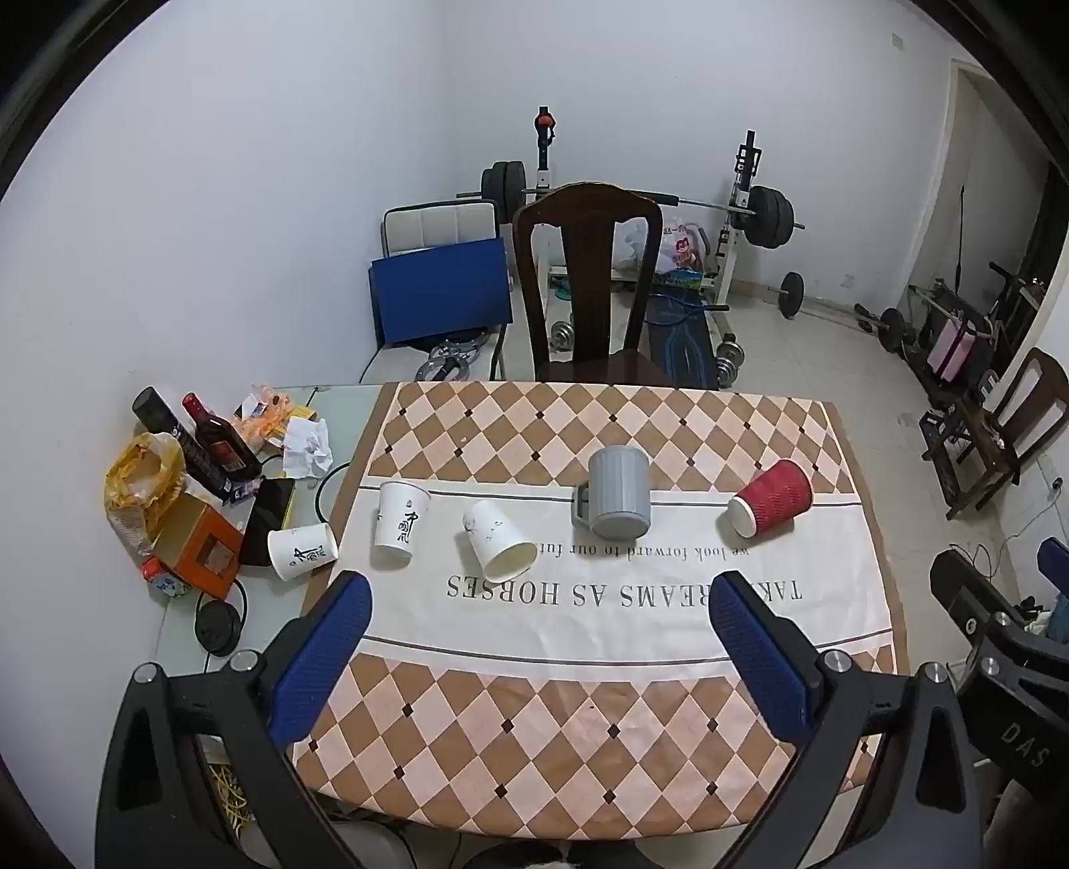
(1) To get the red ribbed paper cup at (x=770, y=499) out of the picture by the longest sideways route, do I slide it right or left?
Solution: left
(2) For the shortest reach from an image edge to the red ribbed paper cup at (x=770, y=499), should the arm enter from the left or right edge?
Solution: right
